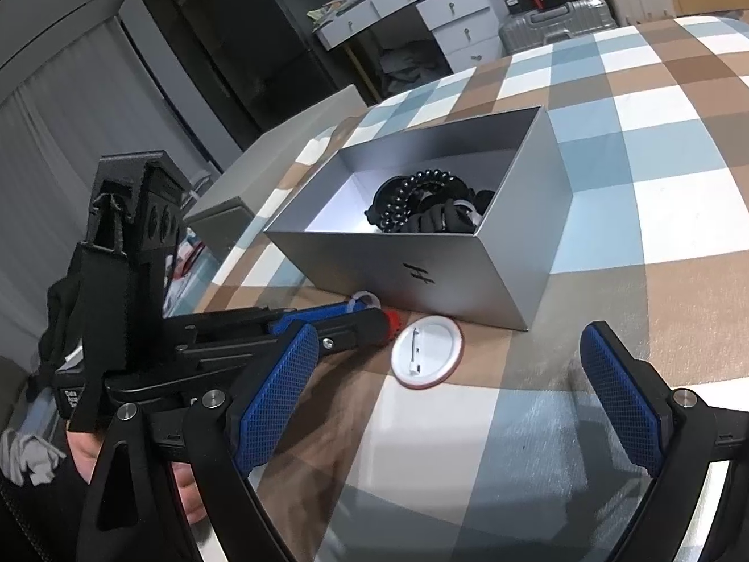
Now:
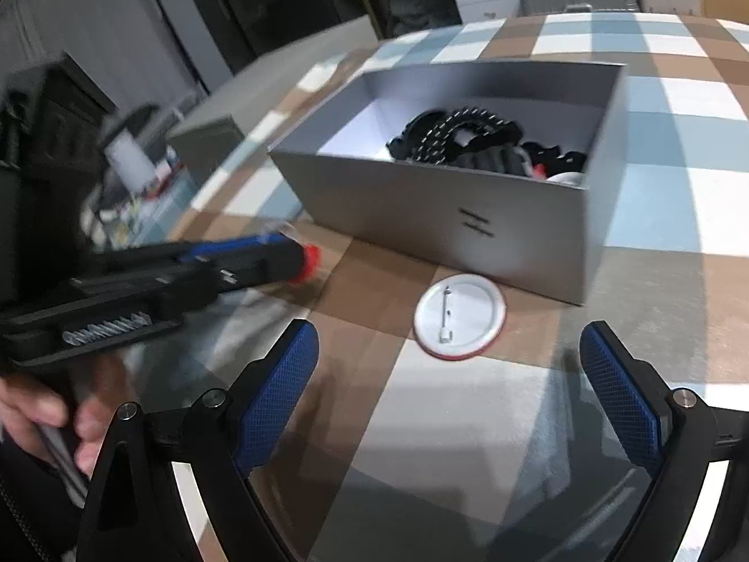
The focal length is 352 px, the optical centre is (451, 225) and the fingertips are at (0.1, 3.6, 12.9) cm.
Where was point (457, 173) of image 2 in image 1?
[395, 237]
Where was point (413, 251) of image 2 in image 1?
[391, 302]
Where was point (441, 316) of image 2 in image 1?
[411, 353]
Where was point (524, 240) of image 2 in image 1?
[458, 282]
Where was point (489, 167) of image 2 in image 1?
[429, 225]
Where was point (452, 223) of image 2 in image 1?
[406, 276]
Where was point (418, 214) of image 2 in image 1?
[382, 272]
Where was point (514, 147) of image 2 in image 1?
[454, 201]
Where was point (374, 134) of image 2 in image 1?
[357, 202]
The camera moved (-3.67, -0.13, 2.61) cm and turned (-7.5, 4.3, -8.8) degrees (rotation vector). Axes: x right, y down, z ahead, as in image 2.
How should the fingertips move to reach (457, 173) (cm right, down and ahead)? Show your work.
Match in image 1: (395, 237)
Lens distortion: small
With the camera's turn undone = (395, 237) rotated by (7.5, -4.3, 8.8) degrees = (370, 180)
Disparity in x = 370 − 457 = -87 px
Pixels from centre = 370 − 451 = -81 px
Depth = (focal length × move right − pixels from centre × move ahead) / disparity = (352 × (-3.67) − (-81) × 2.61) / (-87) = (-1291.84 − (-211.41)) / (-87) = -1080.43 / (-87) = 12.4 cm
Right of the camera = (x − centre x) × depth / focal length = (457 − 451) × 12.4 / 352 = 0.2 cm
Down from the camera = (y − centre y) × depth / focal length = (173 − 225) × 12.4 / 352 = -1.8 cm
From the fingertips = (right, down, depth) − fingertips = (0.2, -1.8, 12.4) − (0.1, 3.6, 12.9) = (0.1, -5.4, -0.5) cm
Between the fingers? no
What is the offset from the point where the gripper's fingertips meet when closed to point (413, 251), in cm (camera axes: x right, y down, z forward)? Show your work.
Match in image 1: (391, 302)
Lens distortion: small
With the camera's turn undone = (391, 302) rotated by (7.5, -4.3, 8.8) degrees = (357, 244)
Disparity in x = 357 − 413 = -56 px
Pixels from centre = 357 − 451 = -94 px
Depth = (focal length × move right − pixels from centre × move ahead) / disparity = (352 × (-3.67) − (-94) × 2.61) / (-56) = (-1291.84 − (-245.34)) / (-56) = -1046.5 / (-56) = 18.7 cm
Right of the camera = (x − centre x) × depth / focal length = (413 − 451) × 18.7 / 352 = -2.0 cm
Down from the camera = (y − centre y) × depth / focal length = (251 − 225) × 18.7 / 352 = 1.4 cm
From the fingertips = (right, down, depth) − fingertips = (-2.0, 1.4, 18.7) − (0.1, 3.6, 12.9) = (-2.1, -2.2, 5.8) cm
Between the fingers? no
